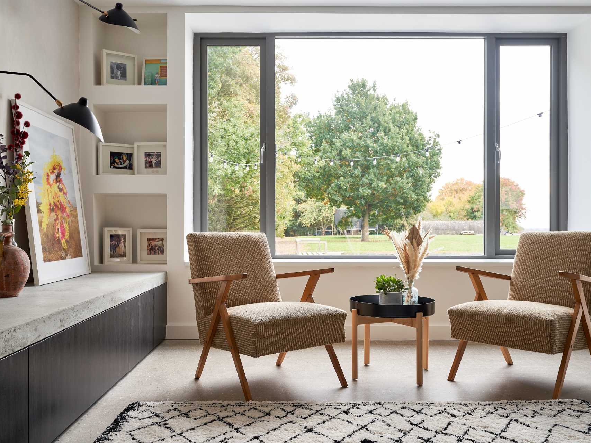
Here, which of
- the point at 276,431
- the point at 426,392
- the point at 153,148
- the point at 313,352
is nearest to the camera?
the point at 276,431

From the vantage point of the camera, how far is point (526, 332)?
2.44 metres

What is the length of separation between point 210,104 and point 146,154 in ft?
2.32

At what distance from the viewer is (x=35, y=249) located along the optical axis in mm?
2796

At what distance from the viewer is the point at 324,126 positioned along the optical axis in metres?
4.18

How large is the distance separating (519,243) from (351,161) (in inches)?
61.3

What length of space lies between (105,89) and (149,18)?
71 cm

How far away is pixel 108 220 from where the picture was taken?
4002mm

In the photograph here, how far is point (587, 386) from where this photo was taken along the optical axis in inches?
103

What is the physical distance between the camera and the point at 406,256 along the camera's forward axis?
2.87 m

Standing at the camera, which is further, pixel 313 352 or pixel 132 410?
pixel 313 352

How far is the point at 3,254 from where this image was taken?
2.35 metres

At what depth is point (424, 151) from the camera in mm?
4180

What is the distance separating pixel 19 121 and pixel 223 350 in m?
1.93

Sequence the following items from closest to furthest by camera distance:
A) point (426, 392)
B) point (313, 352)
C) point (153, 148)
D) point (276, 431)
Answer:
point (276, 431), point (426, 392), point (313, 352), point (153, 148)

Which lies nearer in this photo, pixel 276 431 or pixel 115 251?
pixel 276 431

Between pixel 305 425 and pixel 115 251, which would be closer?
pixel 305 425

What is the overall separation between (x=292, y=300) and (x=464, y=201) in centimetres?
174

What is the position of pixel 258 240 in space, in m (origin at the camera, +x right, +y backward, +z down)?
(-0.25, -3.17, 0.13)

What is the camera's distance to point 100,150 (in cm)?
383

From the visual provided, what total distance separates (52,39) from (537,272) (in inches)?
142

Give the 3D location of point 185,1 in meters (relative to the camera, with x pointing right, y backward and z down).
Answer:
(-0.86, -3.74, -1.72)

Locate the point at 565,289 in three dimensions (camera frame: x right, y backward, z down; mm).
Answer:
(1631, -2863, 408)
